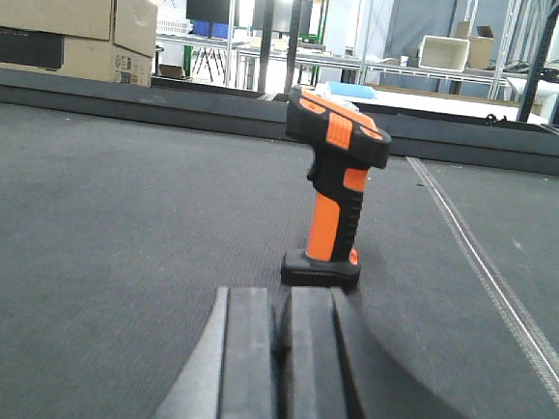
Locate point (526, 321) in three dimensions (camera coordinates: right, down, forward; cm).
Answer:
(22.7, 10.3, 44.7)

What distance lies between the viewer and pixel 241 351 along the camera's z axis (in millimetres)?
94

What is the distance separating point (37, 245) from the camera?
19.14 inches

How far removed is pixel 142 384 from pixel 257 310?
0.824 ft

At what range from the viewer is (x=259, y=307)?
106 millimetres

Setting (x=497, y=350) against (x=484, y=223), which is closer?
(x=497, y=350)

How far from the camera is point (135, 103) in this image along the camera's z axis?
1010 mm

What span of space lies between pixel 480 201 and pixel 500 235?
0.466 feet

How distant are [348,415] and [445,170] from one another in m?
0.92

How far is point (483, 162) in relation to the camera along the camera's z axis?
958 mm

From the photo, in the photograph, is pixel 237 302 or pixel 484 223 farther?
pixel 484 223

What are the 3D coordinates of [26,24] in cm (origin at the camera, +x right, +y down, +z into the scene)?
(-51.9, -38.1, 97.7)

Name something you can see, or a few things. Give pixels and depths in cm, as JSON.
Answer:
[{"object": "scanner gun", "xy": [336, 194], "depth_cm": 39.5}]

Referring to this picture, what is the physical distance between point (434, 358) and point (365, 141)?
7.06 inches

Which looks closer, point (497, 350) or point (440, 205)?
point (497, 350)

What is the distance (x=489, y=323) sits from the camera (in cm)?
43.7

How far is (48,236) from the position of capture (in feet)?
1.67

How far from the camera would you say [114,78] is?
1.09 metres
